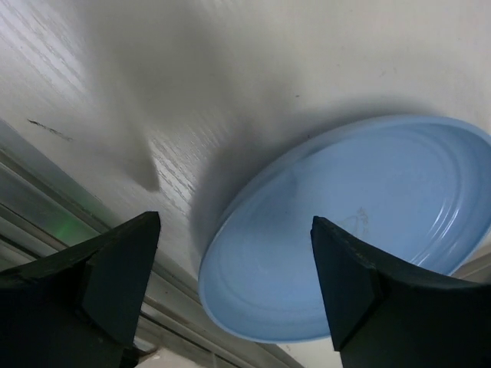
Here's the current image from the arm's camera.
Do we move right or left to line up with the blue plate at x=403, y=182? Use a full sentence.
With the gripper as reference, the blue plate sits to the right.
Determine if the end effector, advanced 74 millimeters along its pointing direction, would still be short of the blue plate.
Nope
